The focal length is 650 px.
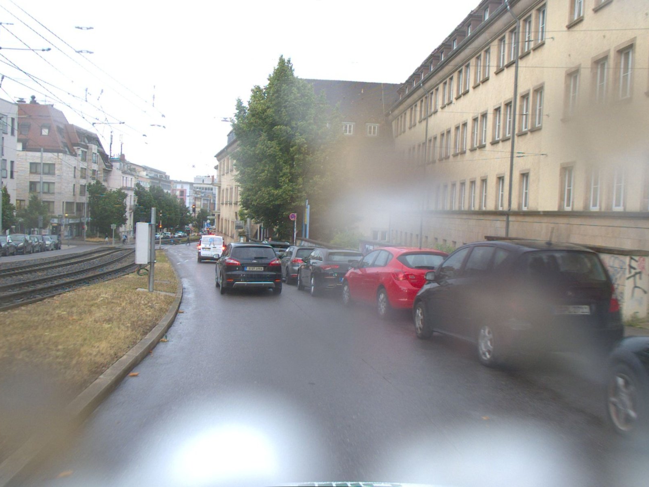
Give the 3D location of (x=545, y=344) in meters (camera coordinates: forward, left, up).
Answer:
(8.09, -2.71, -1.18)

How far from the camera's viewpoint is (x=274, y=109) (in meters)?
52.6

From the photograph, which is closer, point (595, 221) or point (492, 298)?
point (492, 298)

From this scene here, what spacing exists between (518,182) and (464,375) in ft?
92.0

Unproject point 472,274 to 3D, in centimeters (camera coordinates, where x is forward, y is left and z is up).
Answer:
(939, -211, -42)

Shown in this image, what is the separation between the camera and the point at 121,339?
9.01m

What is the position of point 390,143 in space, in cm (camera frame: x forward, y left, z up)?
(7271, -728, 1056)

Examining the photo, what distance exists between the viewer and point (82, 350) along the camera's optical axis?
785cm

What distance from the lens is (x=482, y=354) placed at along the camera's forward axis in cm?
897

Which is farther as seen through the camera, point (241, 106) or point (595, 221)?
point (241, 106)

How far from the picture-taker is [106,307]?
12.4 meters

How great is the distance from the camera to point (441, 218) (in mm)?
49940

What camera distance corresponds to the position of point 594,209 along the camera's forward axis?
2625cm

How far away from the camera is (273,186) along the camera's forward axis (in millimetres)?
45904

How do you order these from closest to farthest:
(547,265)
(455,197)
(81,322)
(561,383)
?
(561,383), (547,265), (81,322), (455,197)

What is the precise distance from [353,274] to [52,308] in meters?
6.94

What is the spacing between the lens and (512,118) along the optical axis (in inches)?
1393

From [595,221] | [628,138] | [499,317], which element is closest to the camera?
[499,317]

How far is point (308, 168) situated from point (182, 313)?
3586cm

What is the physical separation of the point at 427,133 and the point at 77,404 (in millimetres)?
52317

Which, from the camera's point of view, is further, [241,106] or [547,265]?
[241,106]

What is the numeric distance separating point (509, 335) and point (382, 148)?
6570cm

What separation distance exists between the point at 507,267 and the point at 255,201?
37.5 metres
